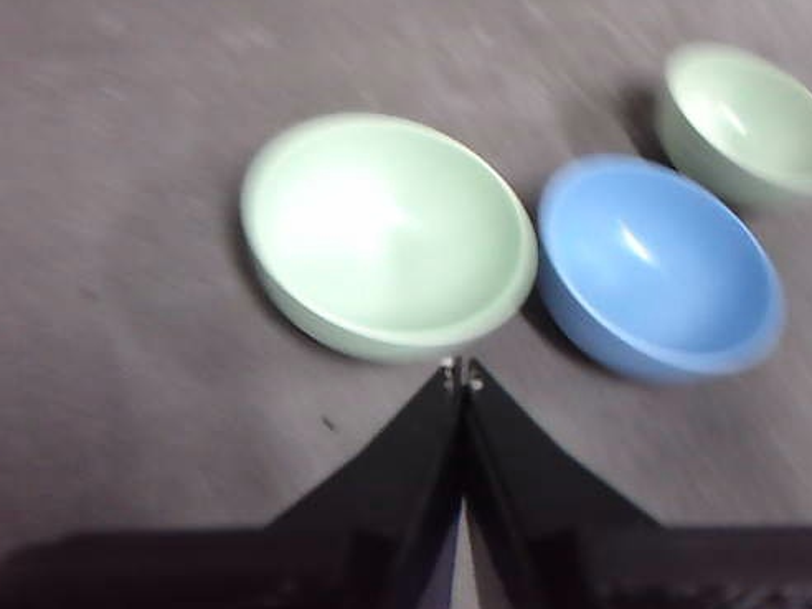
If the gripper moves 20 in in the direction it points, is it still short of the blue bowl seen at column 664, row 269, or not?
no
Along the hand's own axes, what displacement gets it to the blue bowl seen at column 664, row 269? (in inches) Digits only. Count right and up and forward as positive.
(+4.8, -4.2, +11.8)
